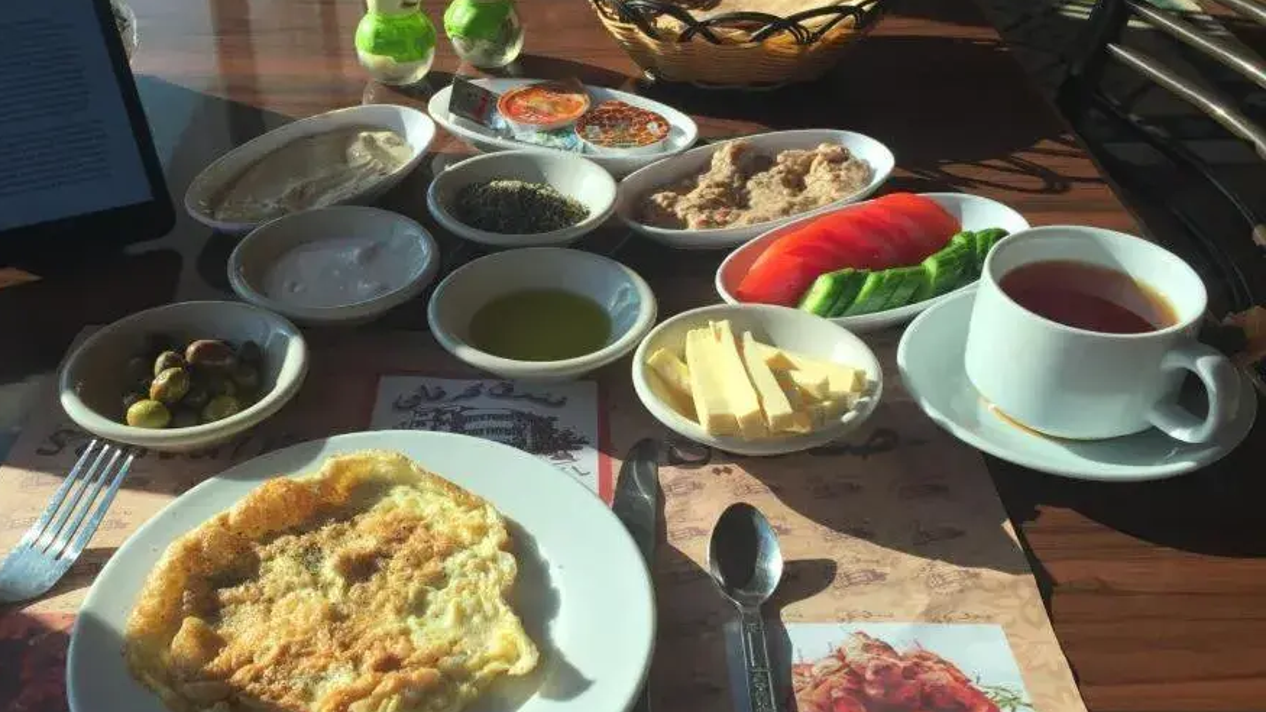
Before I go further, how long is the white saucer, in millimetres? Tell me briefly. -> About 143 mm.
